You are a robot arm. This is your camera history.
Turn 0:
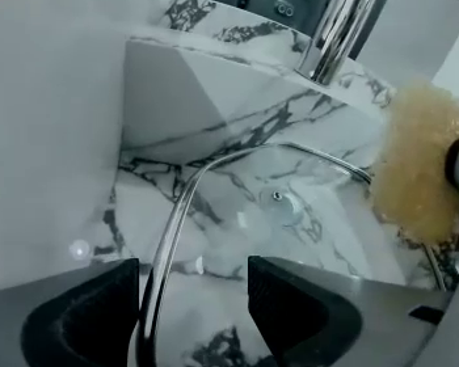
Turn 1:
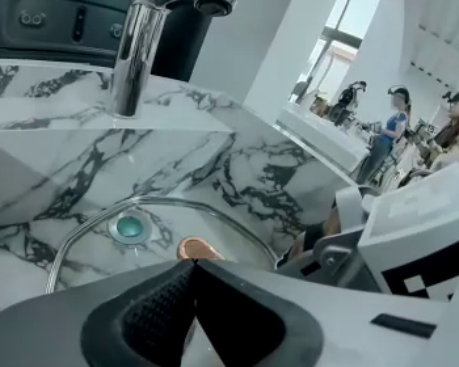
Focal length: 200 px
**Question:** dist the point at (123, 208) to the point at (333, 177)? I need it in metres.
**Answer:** 0.301

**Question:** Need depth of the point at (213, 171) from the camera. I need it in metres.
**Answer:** 0.382

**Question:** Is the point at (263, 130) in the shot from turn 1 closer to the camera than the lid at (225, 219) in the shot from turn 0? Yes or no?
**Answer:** No.

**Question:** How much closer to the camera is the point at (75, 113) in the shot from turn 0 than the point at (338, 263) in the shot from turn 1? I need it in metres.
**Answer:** 0.050

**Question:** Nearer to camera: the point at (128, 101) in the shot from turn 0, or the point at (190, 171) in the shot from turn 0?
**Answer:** point at (128, 101) in the shot from turn 0

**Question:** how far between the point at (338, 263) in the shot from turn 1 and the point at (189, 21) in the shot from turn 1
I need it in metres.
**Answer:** 0.970

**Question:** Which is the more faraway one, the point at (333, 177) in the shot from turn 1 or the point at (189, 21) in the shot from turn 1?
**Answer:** point at (189, 21) in the shot from turn 1

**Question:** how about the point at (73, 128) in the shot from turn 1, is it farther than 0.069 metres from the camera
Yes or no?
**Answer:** Yes.

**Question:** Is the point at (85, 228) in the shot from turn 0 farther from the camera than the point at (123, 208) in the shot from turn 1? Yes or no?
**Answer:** No.

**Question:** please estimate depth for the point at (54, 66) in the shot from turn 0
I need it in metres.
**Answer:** 0.046

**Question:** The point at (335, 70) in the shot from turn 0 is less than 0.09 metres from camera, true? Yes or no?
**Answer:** No.

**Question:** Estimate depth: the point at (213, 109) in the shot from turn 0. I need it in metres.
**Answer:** 0.182

